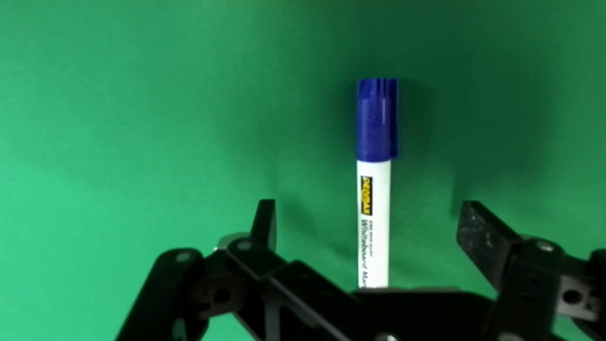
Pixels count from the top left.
<question>hey which is further back, the marker at pixel (373, 184) or the spot at pixel (534, 296)</question>
<answer>Out of the marker at pixel (373, 184) and the spot at pixel (534, 296), the one further from the camera is the marker at pixel (373, 184).</answer>
<question>From this vantage point, how far off is the spot at pixel (102, 198)?</question>
<answer>The camera sees the spot at pixel (102, 198) at a depth of 0.19 m.</answer>
<question>Please estimate how far the marker at pixel (373, 184) lies from the spot at pixel (102, 198).</question>
<answer>The direct distance between the marker at pixel (373, 184) and the spot at pixel (102, 198) works out to 0.15 m.</answer>
<question>How far apart are the spot at pixel (66, 253) and the spot at pixel (26, 58) in real space, point to point?</question>
<answer>A string stretched from the spot at pixel (66, 253) to the spot at pixel (26, 58) would measure 0.11 m.</answer>
<question>Distance, the spot at pixel (510, 50) to the spot at pixel (498, 186)?</question>
<answer>The spot at pixel (510, 50) and the spot at pixel (498, 186) sit about 0.06 m from each other.</answer>
<question>how far between the spot at pixel (419, 230) and the spot at pixel (534, 296)</question>
<answer>Taking depth into account, the spot at pixel (419, 230) and the spot at pixel (534, 296) are 0.10 m apart.</answer>
<question>Estimate depth: the spot at pixel (510, 50).</question>
<answer>The camera's distance to the spot at pixel (510, 50) comes out to 0.15 m.</answer>
<question>Give me the depth of the spot at pixel (26, 58).</question>
<answer>The spot at pixel (26, 58) sits 0.17 m from the camera.</answer>
